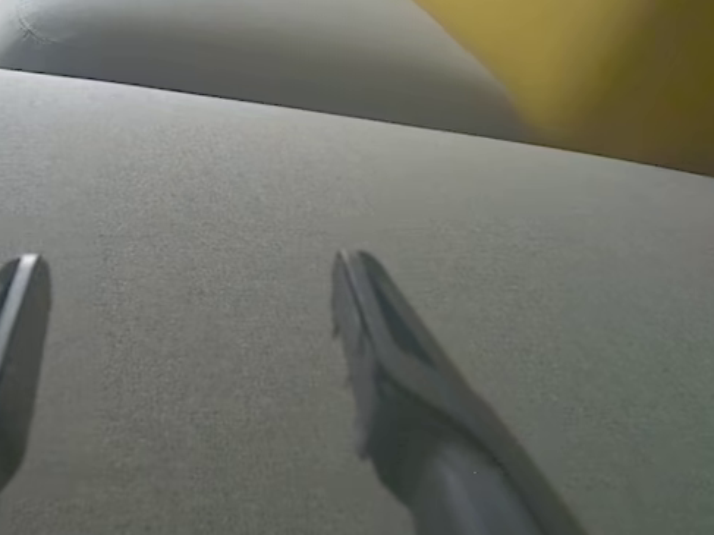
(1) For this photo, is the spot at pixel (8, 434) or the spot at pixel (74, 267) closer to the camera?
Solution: The spot at pixel (8, 434)
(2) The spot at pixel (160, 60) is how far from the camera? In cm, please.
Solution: 63.5 cm
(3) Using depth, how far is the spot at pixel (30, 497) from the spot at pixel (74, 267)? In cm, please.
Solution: 10.8 cm
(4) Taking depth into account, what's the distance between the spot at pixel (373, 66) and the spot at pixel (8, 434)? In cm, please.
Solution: 70.3 cm
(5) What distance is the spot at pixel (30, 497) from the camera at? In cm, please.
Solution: 20.6 cm
